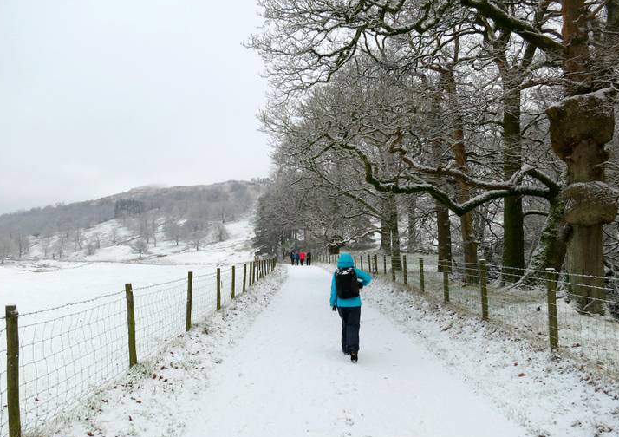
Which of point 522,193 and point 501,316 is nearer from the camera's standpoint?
point 501,316

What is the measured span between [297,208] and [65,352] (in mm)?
22967

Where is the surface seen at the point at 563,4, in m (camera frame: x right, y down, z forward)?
(5.20, -4.39, 8.52)

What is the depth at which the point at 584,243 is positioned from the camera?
323 inches

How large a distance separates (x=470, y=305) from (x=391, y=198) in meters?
10.2

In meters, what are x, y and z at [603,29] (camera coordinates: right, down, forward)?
(5.92, -3.80, 8.40)

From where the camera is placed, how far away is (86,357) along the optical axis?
9.01 meters

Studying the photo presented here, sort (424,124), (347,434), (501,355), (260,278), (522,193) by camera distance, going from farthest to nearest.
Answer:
(260,278)
(424,124)
(522,193)
(501,355)
(347,434)

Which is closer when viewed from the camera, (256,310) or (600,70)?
(600,70)

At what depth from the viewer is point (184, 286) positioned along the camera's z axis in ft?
65.3

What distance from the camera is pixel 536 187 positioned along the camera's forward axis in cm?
1078

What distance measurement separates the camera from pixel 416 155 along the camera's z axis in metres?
13.0

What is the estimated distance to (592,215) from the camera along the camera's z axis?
7892 mm

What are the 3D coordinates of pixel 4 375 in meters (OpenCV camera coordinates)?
(-6.21, 3.21, 8.27)

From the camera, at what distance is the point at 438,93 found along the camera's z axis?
1146 centimetres

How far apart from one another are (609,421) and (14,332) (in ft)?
19.6

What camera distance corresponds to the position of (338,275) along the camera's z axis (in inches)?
293

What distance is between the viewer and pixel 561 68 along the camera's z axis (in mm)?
8679

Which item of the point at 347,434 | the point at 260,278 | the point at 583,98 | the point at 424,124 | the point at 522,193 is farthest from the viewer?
the point at 260,278

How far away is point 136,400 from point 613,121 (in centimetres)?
938

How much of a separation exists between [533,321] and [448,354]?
67.8 inches

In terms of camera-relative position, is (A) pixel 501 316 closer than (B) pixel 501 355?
No

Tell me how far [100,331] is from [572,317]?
11.2 m
